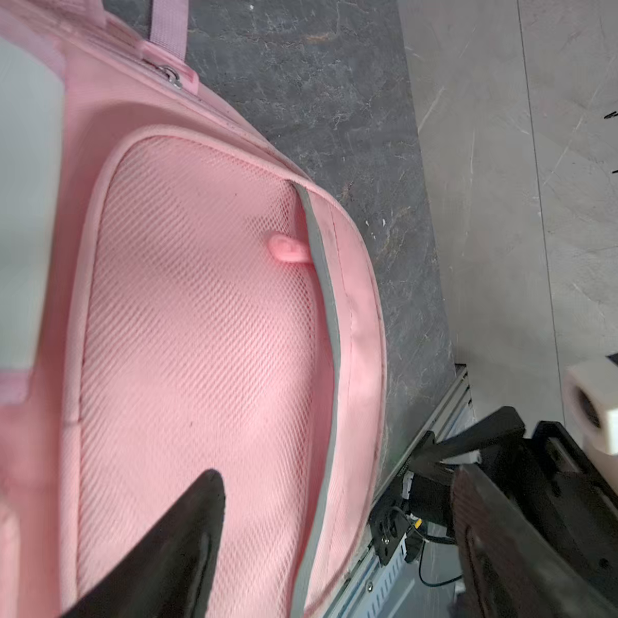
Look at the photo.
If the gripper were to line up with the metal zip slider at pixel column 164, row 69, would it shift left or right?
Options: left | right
left
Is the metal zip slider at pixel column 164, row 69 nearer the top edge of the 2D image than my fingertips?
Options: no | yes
yes
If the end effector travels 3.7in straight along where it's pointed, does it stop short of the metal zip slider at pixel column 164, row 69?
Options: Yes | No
Yes
